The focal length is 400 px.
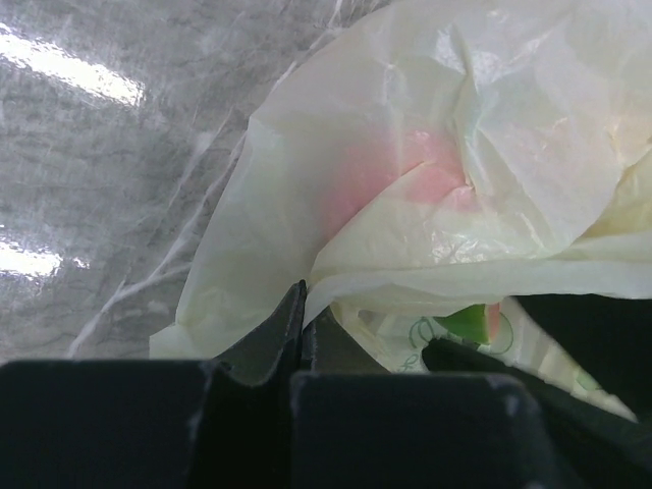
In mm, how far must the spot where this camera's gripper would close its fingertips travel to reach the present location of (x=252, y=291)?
29

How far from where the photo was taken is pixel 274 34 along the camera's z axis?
0.167 meters

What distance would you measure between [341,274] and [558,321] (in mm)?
86

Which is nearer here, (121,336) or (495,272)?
(495,272)

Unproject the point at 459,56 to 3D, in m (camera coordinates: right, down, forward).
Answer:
(0.049, -0.069, 0.144)

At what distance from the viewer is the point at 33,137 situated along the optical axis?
0.139m

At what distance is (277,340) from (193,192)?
0.324 ft

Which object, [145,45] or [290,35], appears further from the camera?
[290,35]

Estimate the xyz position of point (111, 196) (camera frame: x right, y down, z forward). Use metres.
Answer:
(-0.083, -0.020, 0.154)

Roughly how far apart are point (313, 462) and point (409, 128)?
0.142 m

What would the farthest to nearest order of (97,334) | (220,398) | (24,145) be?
(97,334)
(24,145)
(220,398)

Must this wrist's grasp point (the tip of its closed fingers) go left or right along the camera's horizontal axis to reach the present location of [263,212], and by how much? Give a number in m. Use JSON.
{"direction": "left", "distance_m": 0.019}

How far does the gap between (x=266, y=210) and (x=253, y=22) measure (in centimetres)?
7.7

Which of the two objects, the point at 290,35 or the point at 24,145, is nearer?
the point at 24,145

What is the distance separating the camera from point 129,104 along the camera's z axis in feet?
0.493

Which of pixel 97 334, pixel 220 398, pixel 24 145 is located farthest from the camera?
pixel 97 334

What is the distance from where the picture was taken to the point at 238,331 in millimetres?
166

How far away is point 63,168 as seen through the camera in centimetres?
14.5

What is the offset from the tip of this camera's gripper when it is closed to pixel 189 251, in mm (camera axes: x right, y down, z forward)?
(-52, -16, 23)

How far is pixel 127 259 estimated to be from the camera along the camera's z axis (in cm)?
16.2

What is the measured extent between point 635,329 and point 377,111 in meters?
0.116

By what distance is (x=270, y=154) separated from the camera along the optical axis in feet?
0.530

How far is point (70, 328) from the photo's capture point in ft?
0.520

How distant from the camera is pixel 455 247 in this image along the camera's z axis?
0.489 feet

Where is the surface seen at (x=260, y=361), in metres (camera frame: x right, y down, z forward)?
(-0.013, 0.023, 0.079)

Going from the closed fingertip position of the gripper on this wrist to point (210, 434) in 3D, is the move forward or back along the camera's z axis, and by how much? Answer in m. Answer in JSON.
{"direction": "back", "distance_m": 0.111}

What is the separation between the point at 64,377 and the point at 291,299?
9.4cm
